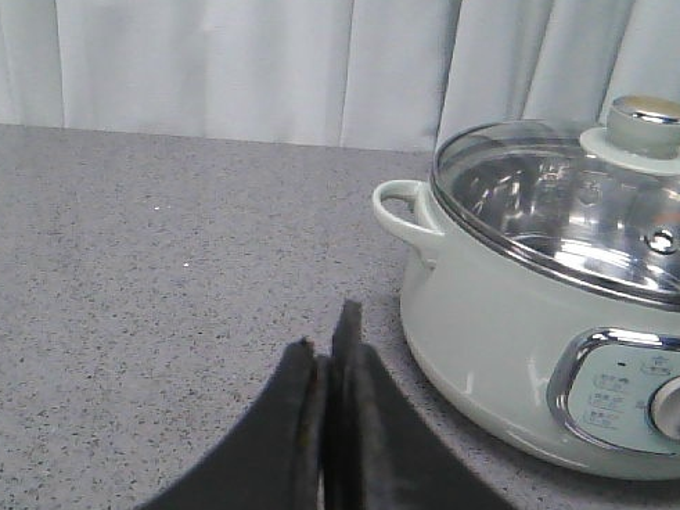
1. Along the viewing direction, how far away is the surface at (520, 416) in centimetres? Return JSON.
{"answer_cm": 37.9}
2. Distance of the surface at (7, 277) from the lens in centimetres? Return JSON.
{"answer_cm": 52.5}
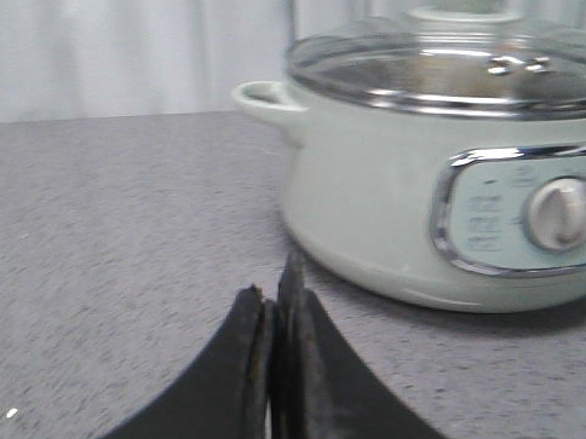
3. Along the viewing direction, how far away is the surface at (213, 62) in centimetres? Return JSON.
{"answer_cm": 73.9}
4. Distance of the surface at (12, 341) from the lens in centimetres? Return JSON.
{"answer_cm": 34.8}
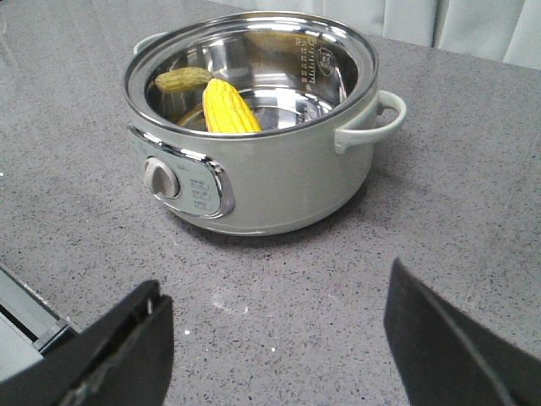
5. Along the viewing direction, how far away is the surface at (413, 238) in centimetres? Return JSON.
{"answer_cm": 40.1}
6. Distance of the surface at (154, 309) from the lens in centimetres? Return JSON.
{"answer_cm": 10.1}
